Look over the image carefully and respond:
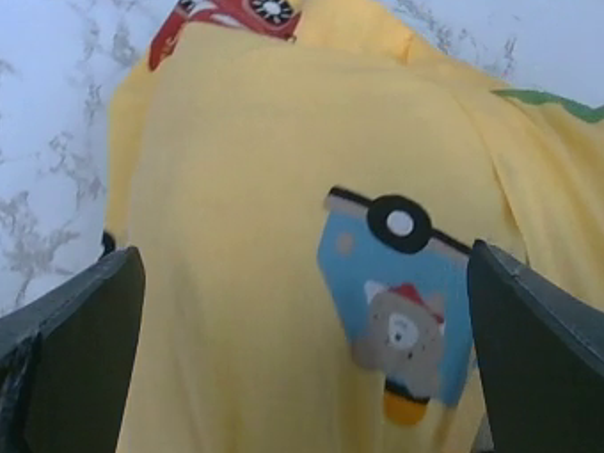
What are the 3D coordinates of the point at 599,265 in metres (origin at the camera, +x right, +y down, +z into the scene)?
(0.088, 0.012, 0.206)

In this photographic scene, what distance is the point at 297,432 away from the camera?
173mm

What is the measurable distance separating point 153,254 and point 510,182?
4.21 inches

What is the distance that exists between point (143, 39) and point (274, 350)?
259mm

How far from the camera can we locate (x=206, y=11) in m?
0.27

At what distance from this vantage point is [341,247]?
7.51 inches

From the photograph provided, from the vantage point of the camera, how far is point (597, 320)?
0.10m

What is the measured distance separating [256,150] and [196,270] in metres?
0.04

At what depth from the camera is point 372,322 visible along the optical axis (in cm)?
18.3

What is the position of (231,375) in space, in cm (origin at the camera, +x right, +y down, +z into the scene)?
(-1.7, 3.7, 17.5)

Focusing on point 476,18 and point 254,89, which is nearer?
point 254,89

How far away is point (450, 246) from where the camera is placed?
0.20 m

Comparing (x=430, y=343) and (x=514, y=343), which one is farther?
(x=430, y=343)

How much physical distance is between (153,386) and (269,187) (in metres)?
0.06

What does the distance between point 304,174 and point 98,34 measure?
235 millimetres

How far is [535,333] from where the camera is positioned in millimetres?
108

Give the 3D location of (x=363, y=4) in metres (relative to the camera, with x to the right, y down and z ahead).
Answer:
(0.024, -0.089, 0.273)

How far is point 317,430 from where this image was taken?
173 millimetres

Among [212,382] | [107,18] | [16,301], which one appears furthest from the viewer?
[107,18]

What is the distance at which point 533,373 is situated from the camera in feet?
0.36

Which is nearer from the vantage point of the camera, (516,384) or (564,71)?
(516,384)

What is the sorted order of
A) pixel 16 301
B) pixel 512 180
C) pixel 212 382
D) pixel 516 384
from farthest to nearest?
pixel 16 301
pixel 512 180
pixel 212 382
pixel 516 384
